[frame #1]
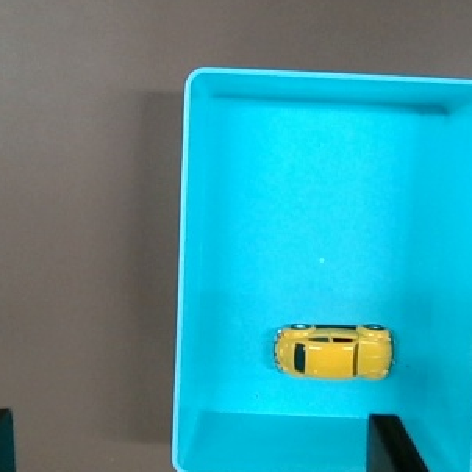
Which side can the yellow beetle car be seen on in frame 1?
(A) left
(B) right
(B)
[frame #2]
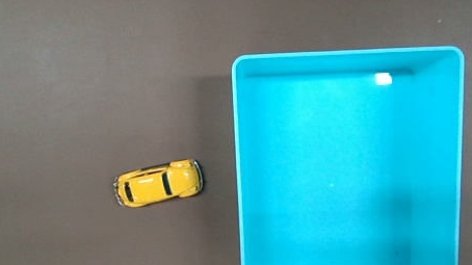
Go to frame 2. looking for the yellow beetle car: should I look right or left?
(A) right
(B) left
(B)
